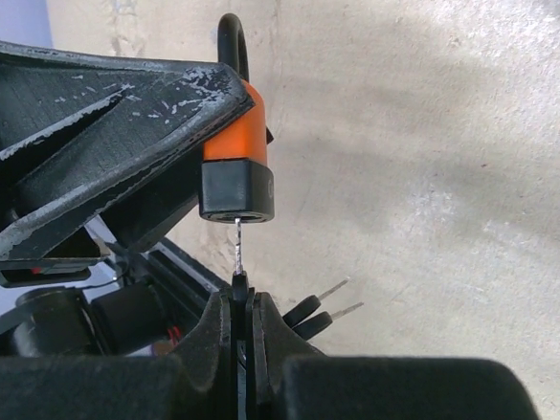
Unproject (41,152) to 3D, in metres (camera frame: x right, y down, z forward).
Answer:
(-0.069, -0.017, 0.115)

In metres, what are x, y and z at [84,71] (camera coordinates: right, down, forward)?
(-0.059, -0.042, 0.121)

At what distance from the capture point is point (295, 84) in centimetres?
22.4

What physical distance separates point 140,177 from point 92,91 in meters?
0.030

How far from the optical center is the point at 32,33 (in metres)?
0.482

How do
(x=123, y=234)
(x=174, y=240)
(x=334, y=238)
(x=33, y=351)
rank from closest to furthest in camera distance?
(x=123, y=234) < (x=334, y=238) < (x=33, y=351) < (x=174, y=240)

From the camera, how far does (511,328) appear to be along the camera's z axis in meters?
0.174

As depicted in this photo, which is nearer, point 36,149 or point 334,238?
point 36,149

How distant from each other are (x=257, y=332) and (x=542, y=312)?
0.408ft

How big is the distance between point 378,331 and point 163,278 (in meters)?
0.237

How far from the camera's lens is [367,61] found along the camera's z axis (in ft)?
0.626

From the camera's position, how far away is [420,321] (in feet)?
0.671

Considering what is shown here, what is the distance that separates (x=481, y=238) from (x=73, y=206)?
0.500ft

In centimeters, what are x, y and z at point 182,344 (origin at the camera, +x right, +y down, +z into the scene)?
(-2.2, 3.0, 9.0)

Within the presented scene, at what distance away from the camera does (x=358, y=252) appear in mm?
222

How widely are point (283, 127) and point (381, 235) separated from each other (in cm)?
8.2

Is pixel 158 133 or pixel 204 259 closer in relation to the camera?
pixel 158 133

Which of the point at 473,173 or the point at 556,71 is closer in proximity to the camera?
the point at 556,71

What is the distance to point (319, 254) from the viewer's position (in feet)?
0.798

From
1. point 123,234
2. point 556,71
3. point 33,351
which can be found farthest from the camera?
point 33,351

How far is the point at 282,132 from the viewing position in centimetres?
24.0

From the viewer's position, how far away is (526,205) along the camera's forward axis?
6.25 inches
